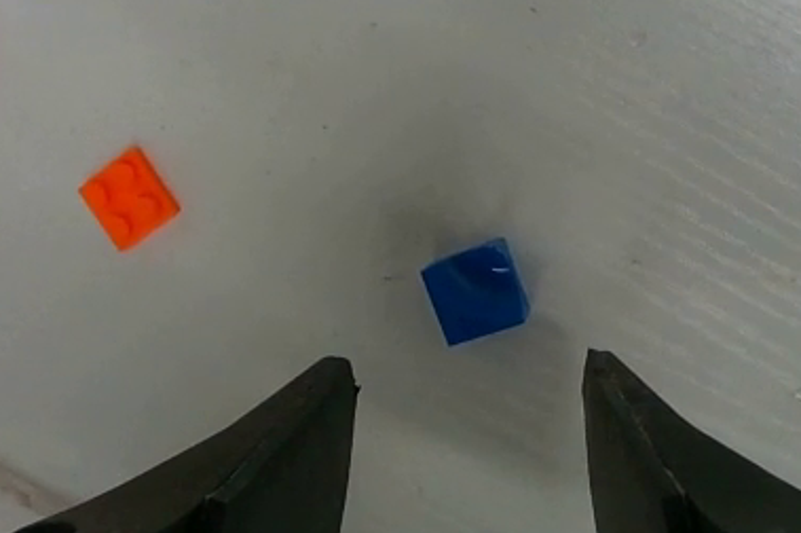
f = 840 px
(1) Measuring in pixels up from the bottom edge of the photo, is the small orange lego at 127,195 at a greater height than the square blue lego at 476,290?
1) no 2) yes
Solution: 2
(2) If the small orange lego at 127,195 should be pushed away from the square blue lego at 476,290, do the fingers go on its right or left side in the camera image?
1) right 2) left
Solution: 1
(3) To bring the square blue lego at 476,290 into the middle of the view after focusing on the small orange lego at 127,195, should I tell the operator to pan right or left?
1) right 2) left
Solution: 1
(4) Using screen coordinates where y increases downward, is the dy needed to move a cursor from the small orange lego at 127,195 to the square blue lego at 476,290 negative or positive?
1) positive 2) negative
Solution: 1
